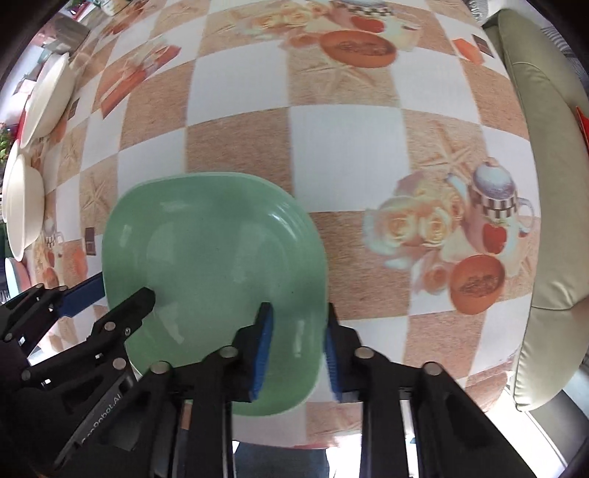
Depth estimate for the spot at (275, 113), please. approx. 0.127 m
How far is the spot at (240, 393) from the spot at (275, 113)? approx. 0.152 m
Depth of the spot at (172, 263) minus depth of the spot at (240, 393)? approx. 0.074 m
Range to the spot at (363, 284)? approx. 0.137 m
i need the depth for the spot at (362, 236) approx. 0.134 m
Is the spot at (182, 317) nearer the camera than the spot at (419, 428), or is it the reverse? the spot at (419, 428)
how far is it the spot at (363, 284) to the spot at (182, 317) approx. 0.126 m
